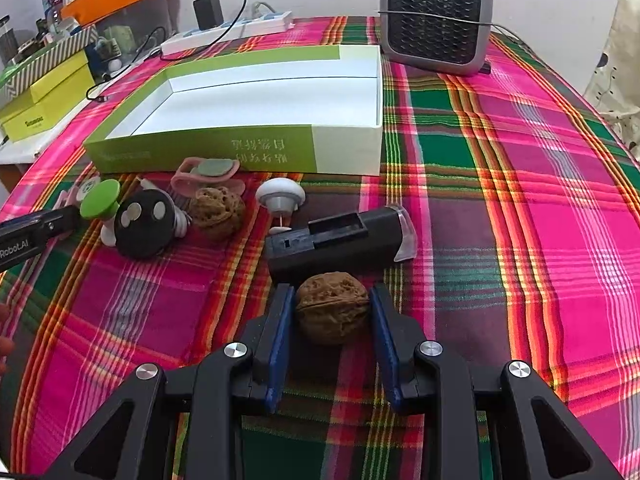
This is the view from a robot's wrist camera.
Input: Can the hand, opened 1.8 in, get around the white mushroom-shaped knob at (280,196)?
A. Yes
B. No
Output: A
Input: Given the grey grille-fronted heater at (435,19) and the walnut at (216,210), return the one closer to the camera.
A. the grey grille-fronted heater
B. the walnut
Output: B
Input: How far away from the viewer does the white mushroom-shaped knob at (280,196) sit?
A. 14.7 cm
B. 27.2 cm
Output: A
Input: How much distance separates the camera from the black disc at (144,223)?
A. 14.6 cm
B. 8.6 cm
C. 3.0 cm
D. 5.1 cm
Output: A
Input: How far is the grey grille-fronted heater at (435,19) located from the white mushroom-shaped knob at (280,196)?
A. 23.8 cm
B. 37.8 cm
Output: A
